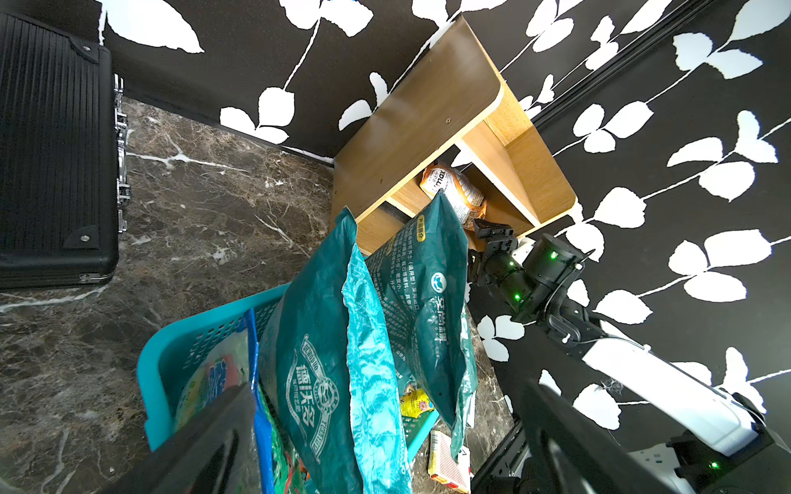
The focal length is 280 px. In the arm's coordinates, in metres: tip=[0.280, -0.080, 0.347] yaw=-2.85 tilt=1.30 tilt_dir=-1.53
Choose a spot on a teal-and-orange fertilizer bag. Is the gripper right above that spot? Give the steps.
Teal-and-orange fertilizer bag: at (418, 264)
Spot straight below the gripper: (165, 469)
Offset right in the image ≈ 0.097 m
Offset up in the image ≈ 0.139 m
Image right, in the arm's axes = (cos(yaw), sin(yaw)) = (cos(-2.85), sin(-2.85)) = (-0.958, -0.287)
Image up, in the arm's axes = (-sin(yaw), cos(yaw)) = (0.287, -0.958)
Move = offset right × image right + offset up × image up = 0.097 × (-0.958, -0.287) + 0.139 × (0.287, -0.958) = (-0.053, -0.161) m
Goal = tip + move = (0.280, -0.080) + (-0.053, -0.161) = (0.227, -0.241) m
Length of the move = √((-0.053)² + (-0.161)²) = 0.169 m
Lined up (within 0.02 m)? 0.169 ≥ 0.02, so no
